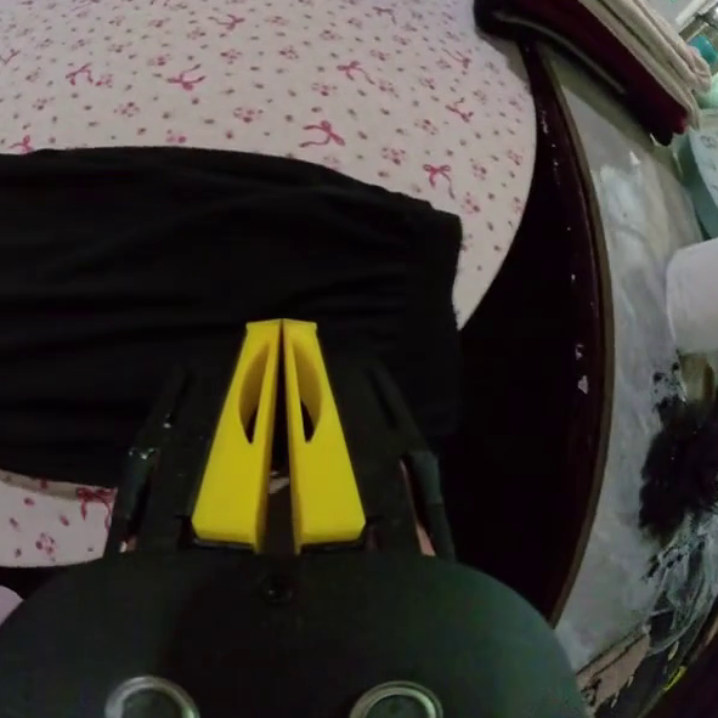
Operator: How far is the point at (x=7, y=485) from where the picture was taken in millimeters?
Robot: Around 163mm
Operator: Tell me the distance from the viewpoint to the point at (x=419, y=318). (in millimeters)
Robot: Around 273mm
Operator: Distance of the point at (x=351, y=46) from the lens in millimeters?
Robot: Around 289mm
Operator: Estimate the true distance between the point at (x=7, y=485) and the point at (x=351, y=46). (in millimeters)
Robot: Around 551mm
